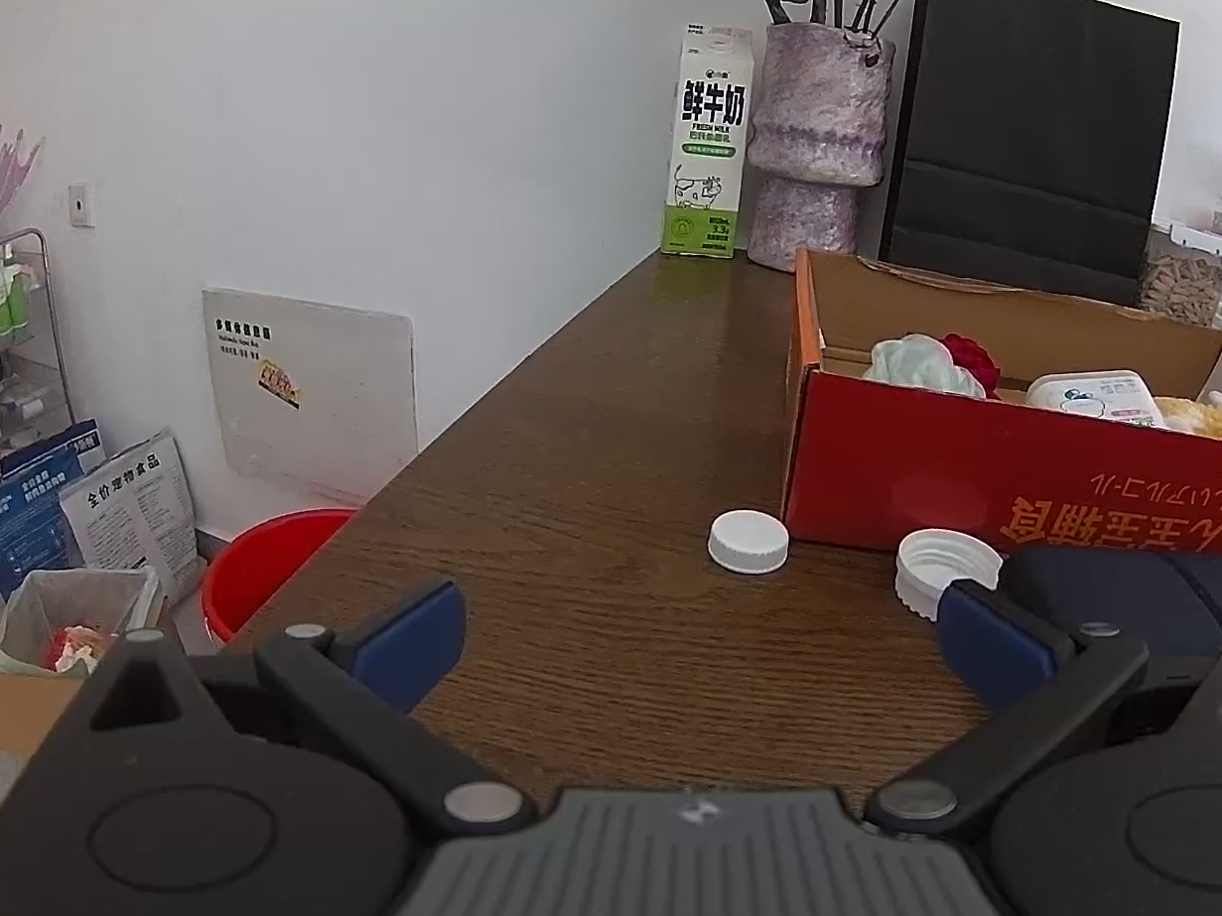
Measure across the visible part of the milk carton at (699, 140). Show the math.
Real span: about 7.0 cm
Endpoints: (673, 138), (745, 145)
Apparent span = sqrt((745 - 673)^2 + (145 - 138)^2) = 72 px
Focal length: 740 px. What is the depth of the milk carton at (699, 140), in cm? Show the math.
Distance = focal length * real span / apparent span = 740 * 7.0 / 72 = 71.9 cm
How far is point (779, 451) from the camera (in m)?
0.361
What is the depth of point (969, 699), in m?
0.212
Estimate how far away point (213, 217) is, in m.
0.943
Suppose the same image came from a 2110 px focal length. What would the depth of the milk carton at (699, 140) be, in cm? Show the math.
Distance = focal length * real span / apparent span = 2110 * 7.0 / 72 = 205.1 cm
